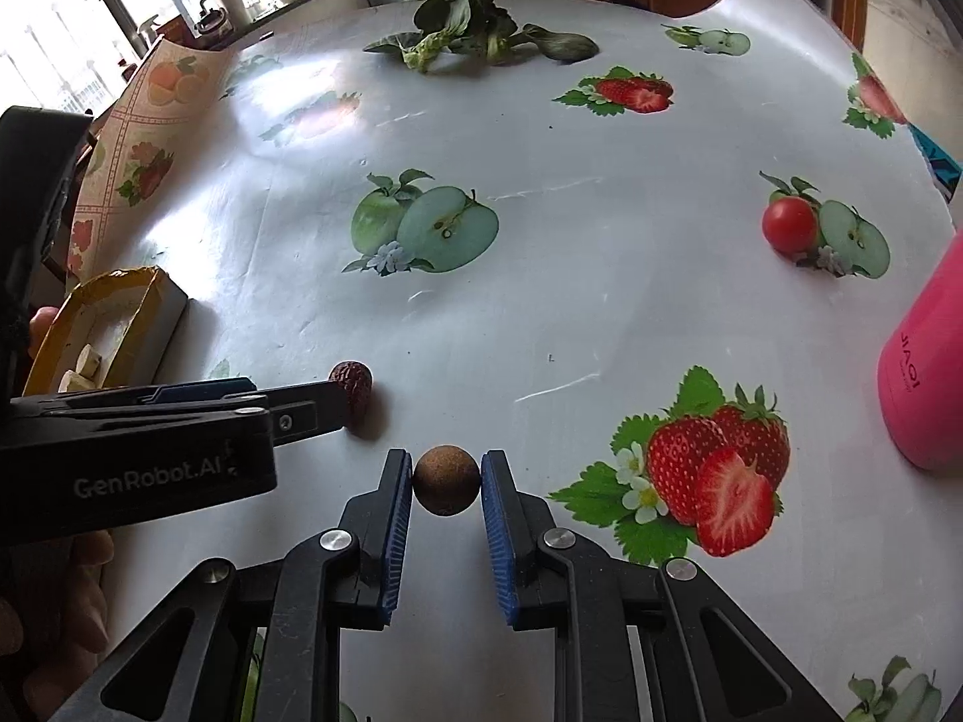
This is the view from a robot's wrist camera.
Q: Would tapping the yellow-rimmed box at pixel (100, 312) from the right move it closer to the middle of the image?
A: no
Q: The yellow-rimmed box at pixel (100, 312) would end up on which side, left or right, if the picture were turned through 180°?
A: right
